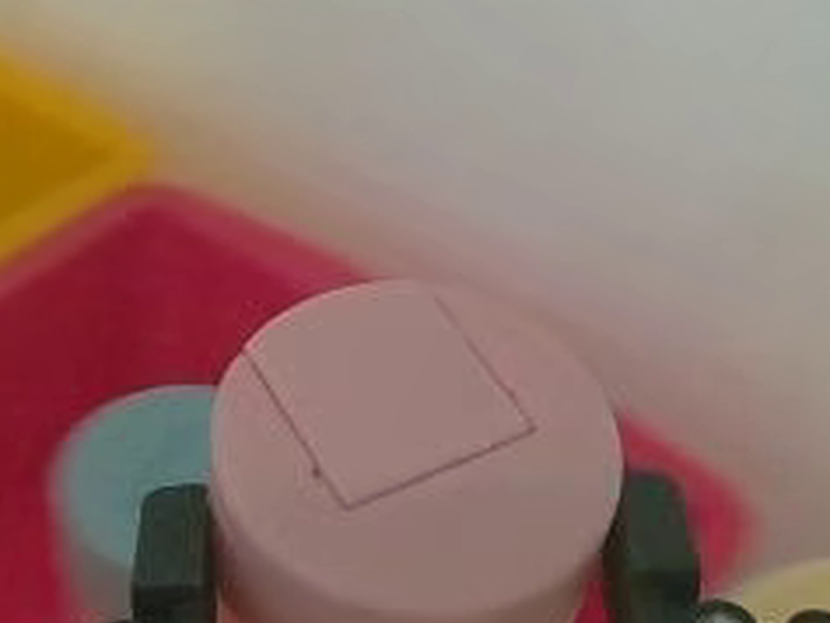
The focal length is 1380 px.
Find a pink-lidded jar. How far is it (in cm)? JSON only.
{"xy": [415, 456], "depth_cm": 16.5}
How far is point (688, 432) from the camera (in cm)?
34.6
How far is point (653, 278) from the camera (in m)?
0.33
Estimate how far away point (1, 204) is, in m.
0.40
